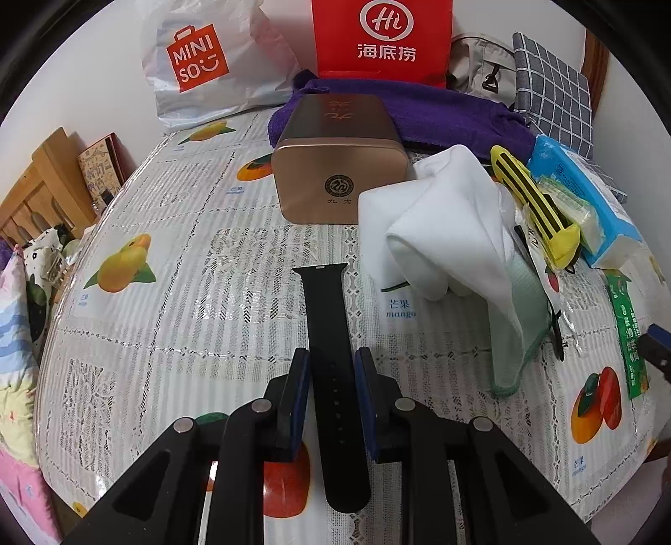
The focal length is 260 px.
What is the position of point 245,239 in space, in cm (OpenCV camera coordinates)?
(-6.2, -3.7, 17.5)

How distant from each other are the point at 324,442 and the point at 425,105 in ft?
1.527

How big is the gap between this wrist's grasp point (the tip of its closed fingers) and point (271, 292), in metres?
0.052

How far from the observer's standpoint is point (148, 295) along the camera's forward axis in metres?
0.152

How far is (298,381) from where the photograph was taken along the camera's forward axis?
94mm

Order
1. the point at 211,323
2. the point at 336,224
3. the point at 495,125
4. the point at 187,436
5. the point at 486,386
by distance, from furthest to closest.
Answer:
the point at 495,125, the point at 336,224, the point at 211,323, the point at 486,386, the point at 187,436

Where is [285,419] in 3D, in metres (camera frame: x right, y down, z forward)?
(-0.015, 0.041, 0.074)

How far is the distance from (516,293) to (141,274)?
0.820 feet

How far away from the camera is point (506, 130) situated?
27.0 centimetres

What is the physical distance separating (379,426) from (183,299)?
141 millimetres

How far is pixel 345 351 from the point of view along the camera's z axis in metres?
0.128

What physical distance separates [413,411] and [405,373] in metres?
0.050

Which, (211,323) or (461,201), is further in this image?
(211,323)

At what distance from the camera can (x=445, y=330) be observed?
0.133 metres

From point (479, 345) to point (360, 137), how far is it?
0.138 meters

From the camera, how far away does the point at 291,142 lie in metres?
0.131

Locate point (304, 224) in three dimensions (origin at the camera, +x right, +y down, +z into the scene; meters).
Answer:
(-0.019, -0.048, 0.179)

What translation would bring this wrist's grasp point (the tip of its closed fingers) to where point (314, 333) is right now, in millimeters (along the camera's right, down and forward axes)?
(-8, -13, 3)

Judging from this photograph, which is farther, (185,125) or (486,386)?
(185,125)

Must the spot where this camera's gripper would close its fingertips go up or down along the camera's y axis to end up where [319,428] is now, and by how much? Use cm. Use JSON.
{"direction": "down", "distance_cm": 2.9}

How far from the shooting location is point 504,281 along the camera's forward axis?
0.090 meters

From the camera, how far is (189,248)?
17.3cm

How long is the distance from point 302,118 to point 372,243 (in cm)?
10.7

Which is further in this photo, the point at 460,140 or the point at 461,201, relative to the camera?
the point at 460,140

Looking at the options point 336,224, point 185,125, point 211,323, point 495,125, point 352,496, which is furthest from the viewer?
point 185,125

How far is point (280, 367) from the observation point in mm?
127

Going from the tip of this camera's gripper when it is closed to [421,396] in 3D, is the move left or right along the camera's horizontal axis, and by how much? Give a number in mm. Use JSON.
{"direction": "right", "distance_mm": 45}
